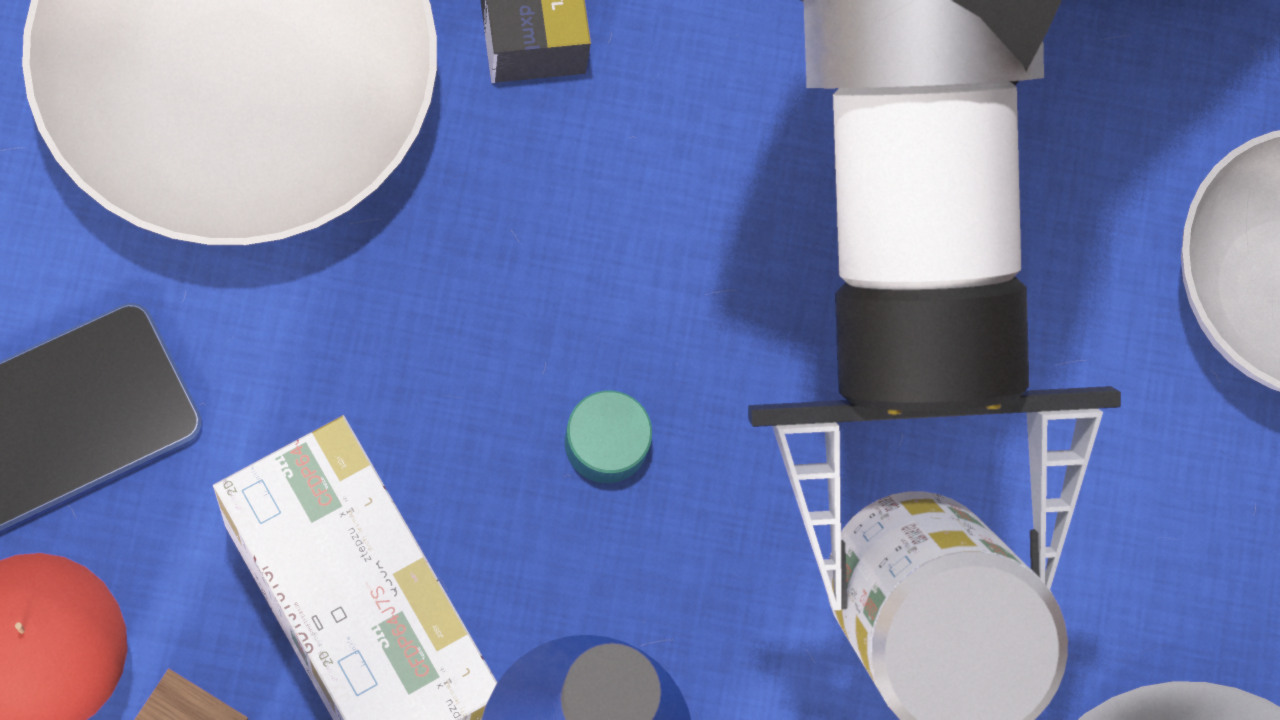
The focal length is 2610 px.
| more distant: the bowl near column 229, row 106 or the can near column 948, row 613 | The bowl |
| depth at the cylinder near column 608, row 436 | 1.122 metres |
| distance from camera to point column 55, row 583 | 1.042 metres |
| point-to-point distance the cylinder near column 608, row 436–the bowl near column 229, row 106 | 0.229 metres |
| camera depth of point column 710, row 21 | 1.202 metres |
